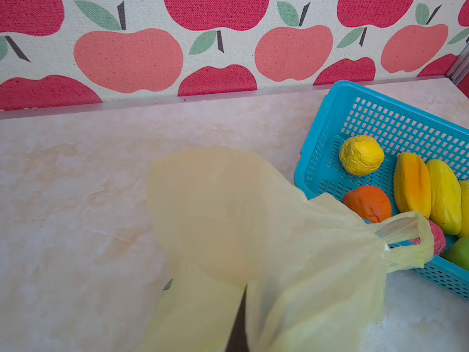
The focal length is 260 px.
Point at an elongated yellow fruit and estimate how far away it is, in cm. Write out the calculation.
Location: (445, 184)
Edge pixels: (442, 161), (447, 234)
Size in the image = √((447 − 442)² + (234 − 161)²) = 73 px
True size ≈ 11.8 cm
Depth = focal length × true size ÷ size in the image = 260 × 11.8 ÷ 73 = 42.0 cm
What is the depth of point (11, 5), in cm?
38.3
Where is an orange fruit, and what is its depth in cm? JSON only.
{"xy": [365, 200], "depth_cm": 38.5}
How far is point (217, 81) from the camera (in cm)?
58.3
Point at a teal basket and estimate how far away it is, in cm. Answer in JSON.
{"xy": [357, 111], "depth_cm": 50.4}
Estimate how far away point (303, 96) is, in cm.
61.0
